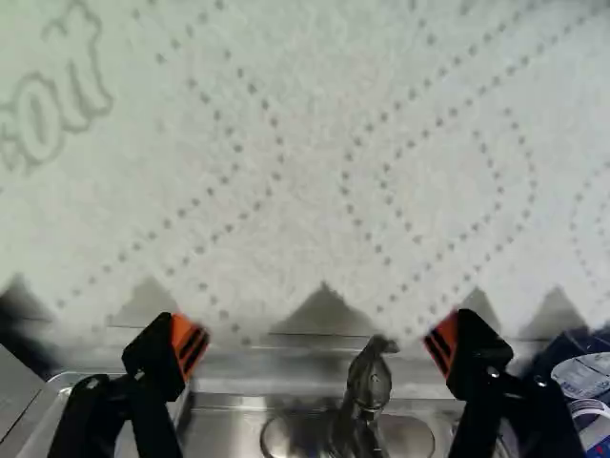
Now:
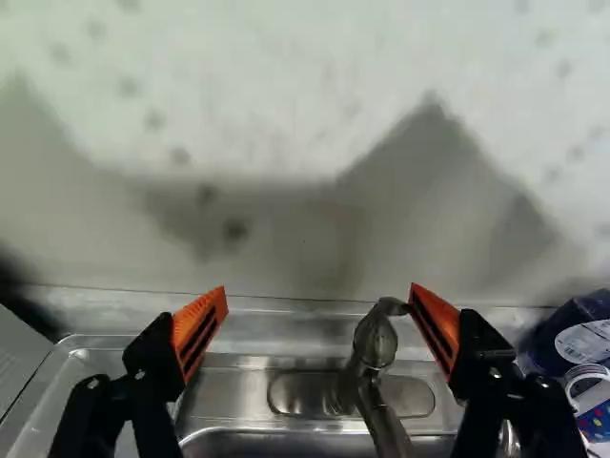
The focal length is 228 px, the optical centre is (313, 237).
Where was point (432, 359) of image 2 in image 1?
[431, 397]
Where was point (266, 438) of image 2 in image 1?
out of view
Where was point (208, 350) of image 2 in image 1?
[199, 388]
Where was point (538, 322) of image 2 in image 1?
[534, 356]
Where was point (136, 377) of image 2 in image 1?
on the gripper
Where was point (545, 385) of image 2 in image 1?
on the gripper
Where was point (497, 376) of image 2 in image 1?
on the gripper
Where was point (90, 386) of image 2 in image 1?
on the gripper
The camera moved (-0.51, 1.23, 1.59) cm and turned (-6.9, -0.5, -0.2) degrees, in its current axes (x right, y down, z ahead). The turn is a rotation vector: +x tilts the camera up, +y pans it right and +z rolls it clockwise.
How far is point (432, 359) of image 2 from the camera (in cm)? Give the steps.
Match in image 1: (431, 397)
Lens distortion: small
With the camera's turn undone = (431, 397) rotated by (6.9, 0.5, 0.2) degrees = (424, 360)
Disparity in x = 424 - 432 = -8 px, too small to triangulate
Depth ≈ 41.1 cm
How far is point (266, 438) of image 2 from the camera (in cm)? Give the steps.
Match in image 1: out of view, so can't triangulate
Depth ≈ 32.1 cm
